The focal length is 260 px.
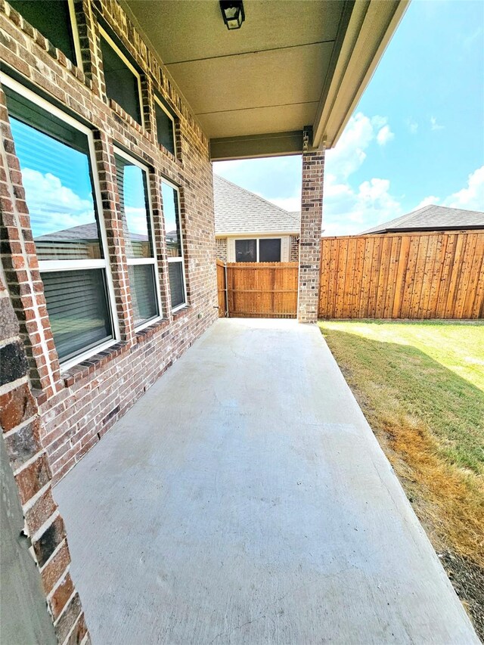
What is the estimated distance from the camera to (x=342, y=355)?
4.20m

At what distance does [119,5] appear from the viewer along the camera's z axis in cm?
227

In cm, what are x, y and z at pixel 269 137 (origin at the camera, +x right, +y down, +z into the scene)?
(53, -353, 504)

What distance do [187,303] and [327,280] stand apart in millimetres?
3917

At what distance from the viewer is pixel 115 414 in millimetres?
2299

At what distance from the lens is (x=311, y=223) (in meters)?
5.23

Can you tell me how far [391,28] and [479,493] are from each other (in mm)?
3615

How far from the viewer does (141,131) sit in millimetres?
2672

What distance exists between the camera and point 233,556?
1.26 meters

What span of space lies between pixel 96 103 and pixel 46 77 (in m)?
0.46

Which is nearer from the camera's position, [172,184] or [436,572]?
[436,572]

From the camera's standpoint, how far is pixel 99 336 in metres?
2.29

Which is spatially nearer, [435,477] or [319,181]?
[435,477]

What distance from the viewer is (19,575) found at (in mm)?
600

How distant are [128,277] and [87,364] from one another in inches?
34.9

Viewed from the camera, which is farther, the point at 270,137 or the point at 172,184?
the point at 270,137

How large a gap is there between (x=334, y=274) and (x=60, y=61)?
5942 millimetres

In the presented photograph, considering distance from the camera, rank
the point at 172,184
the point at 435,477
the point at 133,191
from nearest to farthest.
the point at 435,477 < the point at 133,191 < the point at 172,184

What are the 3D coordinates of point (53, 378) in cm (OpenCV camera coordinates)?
(-121, 36, 170)

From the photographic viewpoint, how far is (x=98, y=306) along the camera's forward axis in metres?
2.27

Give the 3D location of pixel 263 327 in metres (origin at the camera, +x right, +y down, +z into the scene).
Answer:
(0.43, 0.10, 5.22)

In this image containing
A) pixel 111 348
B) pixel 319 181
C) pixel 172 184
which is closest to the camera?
pixel 111 348

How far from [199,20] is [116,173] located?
1.64 metres
